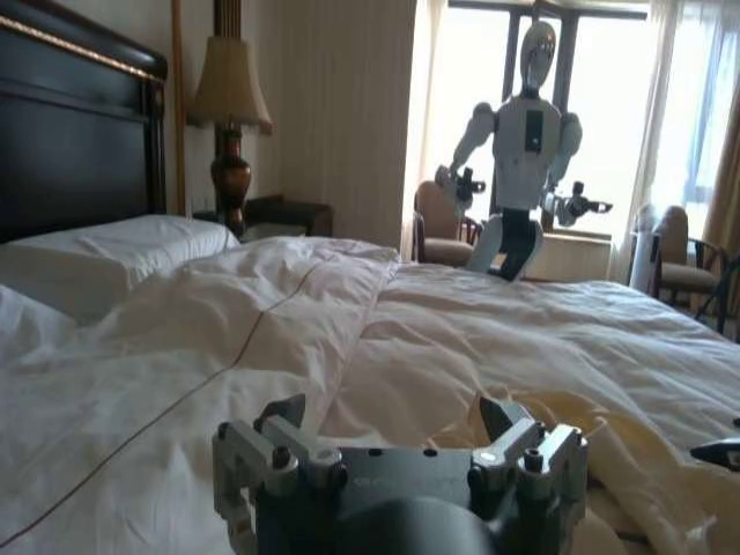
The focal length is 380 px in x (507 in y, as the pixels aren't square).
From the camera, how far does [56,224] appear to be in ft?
4.149

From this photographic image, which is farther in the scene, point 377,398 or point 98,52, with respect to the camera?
point 98,52

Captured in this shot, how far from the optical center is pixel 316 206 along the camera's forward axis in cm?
329.4

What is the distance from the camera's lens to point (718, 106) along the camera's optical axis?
12.969ft

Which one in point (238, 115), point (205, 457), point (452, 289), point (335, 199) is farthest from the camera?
point (335, 199)

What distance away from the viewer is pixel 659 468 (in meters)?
0.458

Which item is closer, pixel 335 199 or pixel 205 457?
pixel 205 457

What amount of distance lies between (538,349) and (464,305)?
312mm

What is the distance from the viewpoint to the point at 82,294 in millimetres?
915

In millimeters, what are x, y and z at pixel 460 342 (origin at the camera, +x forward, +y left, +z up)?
(851, -195, -105)

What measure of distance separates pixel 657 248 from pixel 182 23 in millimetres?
3709

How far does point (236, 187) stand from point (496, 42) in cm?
347.7

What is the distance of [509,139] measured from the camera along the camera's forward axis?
68.26 inches

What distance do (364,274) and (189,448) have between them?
2.511 ft

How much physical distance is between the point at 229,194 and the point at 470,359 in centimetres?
165.6

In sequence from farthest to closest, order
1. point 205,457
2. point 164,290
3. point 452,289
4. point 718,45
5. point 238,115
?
1. point 718,45
2. point 238,115
3. point 452,289
4. point 164,290
5. point 205,457

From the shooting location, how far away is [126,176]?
155.7 centimetres

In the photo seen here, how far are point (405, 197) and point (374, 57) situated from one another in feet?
3.160

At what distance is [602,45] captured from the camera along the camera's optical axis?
4.170 meters

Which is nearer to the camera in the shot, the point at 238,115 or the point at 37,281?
the point at 37,281

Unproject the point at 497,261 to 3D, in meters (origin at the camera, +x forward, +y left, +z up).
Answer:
(1.926, -0.633, 0.074)

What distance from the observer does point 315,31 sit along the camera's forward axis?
3.327 m

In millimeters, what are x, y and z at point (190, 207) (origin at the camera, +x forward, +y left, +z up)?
(2039, 1009, 301)
